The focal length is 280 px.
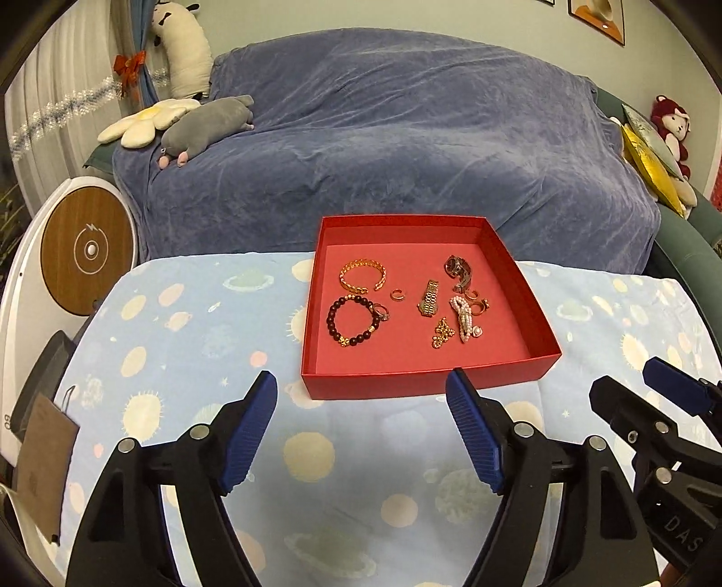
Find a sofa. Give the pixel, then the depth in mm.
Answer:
[384,149], 724 mm

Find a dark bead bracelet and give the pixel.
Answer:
(352,321)

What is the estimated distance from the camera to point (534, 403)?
0.232m

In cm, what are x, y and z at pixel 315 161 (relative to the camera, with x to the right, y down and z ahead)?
(-13.7, -41.2, 73.2)

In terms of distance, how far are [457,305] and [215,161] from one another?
88.4 centimetres

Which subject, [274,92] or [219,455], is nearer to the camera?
[219,455]

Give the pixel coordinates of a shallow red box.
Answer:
[429,379]

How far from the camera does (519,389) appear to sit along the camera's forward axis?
0.801ft

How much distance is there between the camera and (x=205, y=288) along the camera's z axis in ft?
1.153

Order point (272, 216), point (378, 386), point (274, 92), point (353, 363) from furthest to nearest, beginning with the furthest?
point (274, 92) > point (272, 216) > point (353, 363) > point (378, 386)

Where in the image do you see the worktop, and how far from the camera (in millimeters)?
(190,361), 271 millimeters

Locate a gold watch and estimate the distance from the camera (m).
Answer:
(429, 298), 0.318 m

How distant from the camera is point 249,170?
0.740 meters

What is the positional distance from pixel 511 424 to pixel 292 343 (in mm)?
248

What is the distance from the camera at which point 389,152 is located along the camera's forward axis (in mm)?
717

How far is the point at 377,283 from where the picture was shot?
0.338 meters

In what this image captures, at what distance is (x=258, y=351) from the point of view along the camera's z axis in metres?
0.283

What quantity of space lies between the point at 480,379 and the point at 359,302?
0.162 metres

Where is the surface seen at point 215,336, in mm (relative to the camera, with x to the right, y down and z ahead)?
(-172, 39, 296)

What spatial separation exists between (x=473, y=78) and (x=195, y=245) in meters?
1.303

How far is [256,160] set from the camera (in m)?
0.738

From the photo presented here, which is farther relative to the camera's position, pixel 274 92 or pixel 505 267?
pixel 274 92

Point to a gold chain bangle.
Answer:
[361, 274]
